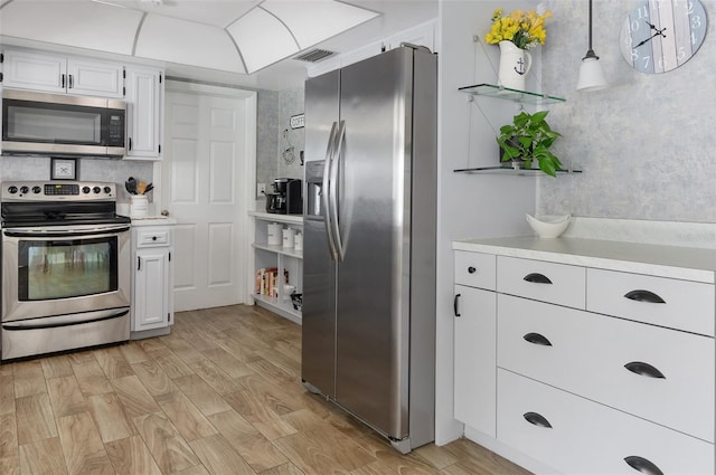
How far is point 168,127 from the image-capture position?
4574mm

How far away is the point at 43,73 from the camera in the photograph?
360 cm

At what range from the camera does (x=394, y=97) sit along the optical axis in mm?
2146

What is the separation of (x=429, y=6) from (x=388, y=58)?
95 cm

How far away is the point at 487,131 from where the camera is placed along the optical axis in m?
2.40

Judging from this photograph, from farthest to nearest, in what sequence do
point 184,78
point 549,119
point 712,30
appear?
1. point 184,78
2. point 549,119
3. point 712,30

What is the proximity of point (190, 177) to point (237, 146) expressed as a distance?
58 cm

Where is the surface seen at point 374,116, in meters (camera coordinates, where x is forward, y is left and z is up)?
(2.26, -0.07, 0.56)

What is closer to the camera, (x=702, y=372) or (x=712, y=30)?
(x=702, y=372)

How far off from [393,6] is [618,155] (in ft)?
5.07

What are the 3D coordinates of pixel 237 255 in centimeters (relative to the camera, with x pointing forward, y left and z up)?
(505, 124, -18)

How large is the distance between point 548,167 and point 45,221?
3296 millimetres

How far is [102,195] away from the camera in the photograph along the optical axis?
4.01 m

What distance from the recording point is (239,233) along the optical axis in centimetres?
504

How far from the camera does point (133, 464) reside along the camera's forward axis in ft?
6.81

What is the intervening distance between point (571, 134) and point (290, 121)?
3084 mm

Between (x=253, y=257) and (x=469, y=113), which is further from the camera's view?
(x=253, y=257)

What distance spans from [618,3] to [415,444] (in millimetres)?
2231

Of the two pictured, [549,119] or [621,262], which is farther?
[549,119]

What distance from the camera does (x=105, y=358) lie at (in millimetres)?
3436

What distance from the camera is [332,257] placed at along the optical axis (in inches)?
99.1

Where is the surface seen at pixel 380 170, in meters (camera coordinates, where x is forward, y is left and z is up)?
(2.22, -0.10, 0.30)

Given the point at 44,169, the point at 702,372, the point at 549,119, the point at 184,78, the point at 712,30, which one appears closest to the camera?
the point at 702,372
